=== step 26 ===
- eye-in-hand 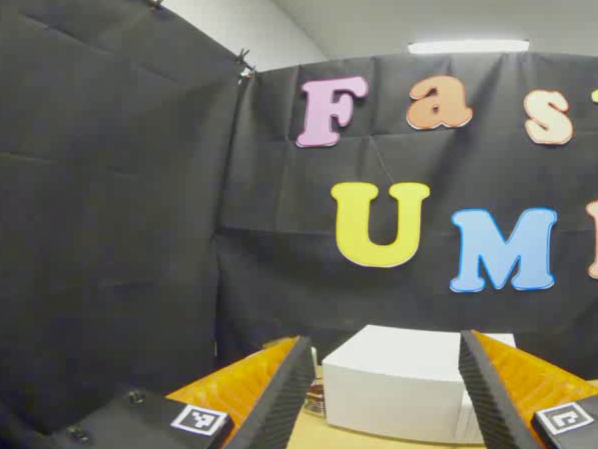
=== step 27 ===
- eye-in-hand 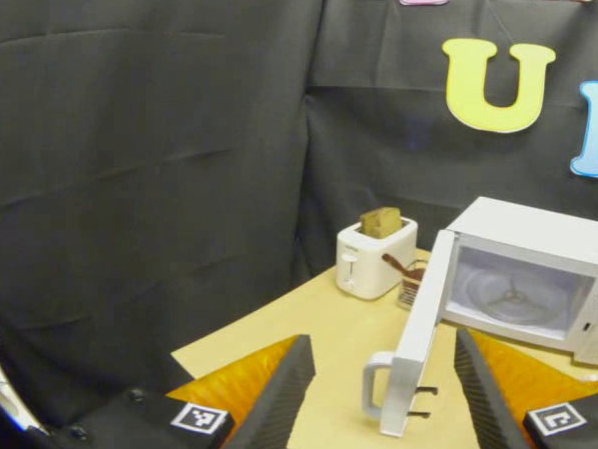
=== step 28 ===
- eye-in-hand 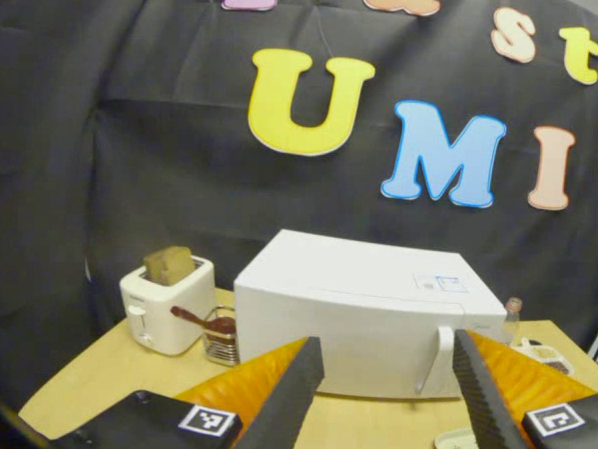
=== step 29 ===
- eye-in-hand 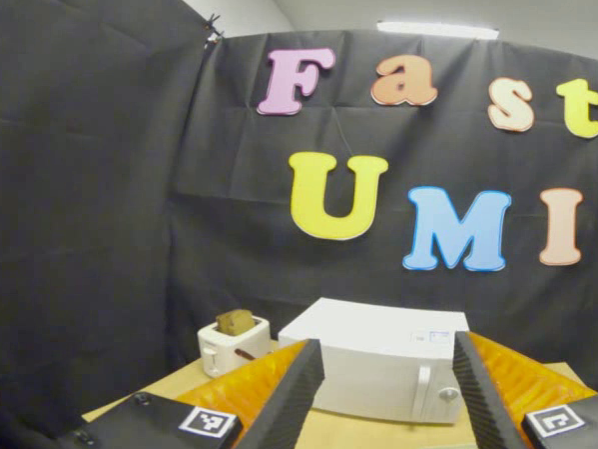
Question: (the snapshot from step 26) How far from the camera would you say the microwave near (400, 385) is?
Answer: Approximately 0.58 m

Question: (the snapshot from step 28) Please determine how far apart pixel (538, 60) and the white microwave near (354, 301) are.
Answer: Approximately 1.12 m

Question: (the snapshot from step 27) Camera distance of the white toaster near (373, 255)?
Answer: Approximately 0.71 m

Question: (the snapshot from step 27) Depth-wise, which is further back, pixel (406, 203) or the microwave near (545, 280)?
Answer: Pixel (406, 203)

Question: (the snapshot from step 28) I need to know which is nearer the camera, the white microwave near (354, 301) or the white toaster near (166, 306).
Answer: The white microwave

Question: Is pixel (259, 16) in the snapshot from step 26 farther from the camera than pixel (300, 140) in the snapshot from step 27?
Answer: Yes

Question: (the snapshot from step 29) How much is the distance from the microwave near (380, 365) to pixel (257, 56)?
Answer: Approximately 1.41 m

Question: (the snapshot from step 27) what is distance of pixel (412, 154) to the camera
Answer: Approximately 0.98 m

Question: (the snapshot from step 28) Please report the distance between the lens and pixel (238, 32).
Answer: Approximately 0.81 m

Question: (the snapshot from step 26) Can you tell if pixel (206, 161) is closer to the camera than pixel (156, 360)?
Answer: No

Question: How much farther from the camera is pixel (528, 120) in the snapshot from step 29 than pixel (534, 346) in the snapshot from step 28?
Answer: 0.30 m

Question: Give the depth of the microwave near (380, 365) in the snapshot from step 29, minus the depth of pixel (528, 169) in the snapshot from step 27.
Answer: -0.16 m

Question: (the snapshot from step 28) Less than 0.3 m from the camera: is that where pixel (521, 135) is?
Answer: No

